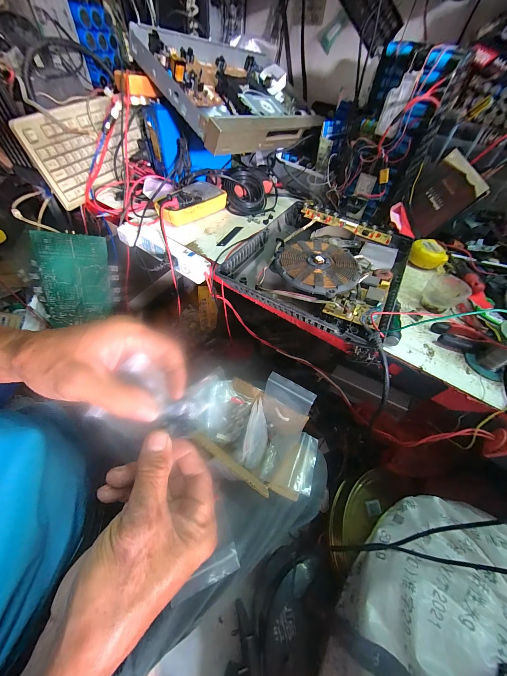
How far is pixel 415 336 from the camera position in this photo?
1.275 feet

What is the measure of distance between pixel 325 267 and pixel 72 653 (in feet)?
1.48

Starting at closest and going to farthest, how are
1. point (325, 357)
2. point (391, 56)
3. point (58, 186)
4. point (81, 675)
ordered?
point (81, 675) → point (391, 56) → point (58, 186) → point (325, 357)

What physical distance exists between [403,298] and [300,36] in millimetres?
771

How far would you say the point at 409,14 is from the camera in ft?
1.66

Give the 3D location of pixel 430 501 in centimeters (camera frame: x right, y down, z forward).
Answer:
(29.2, 27.1, 39.1)

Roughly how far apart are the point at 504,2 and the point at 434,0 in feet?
0.44

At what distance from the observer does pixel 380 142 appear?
18.65 inches

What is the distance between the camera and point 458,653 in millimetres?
269

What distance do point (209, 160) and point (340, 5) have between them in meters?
0.46

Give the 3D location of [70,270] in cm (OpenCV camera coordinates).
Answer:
(-48.9, -18.1, 63.3)

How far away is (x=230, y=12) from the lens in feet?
2.01

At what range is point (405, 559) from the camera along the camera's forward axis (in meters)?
0.34

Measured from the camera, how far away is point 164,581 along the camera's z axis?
0.15m

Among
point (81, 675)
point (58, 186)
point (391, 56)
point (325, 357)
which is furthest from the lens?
point (325, 357)

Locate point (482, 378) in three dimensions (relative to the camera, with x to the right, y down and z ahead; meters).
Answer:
(0.333, 0.059, 0.345)

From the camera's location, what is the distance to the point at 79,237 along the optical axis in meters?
0.61

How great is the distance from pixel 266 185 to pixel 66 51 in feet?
1.99

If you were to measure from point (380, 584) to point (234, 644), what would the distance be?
0.53 metres

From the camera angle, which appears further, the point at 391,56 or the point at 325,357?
the point at 325,357

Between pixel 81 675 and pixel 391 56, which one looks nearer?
pixel 81 675

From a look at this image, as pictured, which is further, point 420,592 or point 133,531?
point 420,592

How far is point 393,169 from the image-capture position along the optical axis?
0.51m
